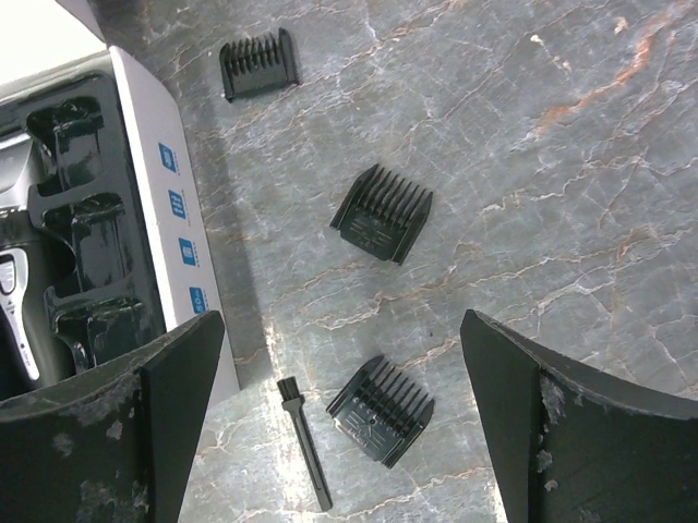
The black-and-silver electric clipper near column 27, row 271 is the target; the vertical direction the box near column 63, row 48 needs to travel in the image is down.
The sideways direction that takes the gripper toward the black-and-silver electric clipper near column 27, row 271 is left.
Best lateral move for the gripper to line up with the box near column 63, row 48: left.
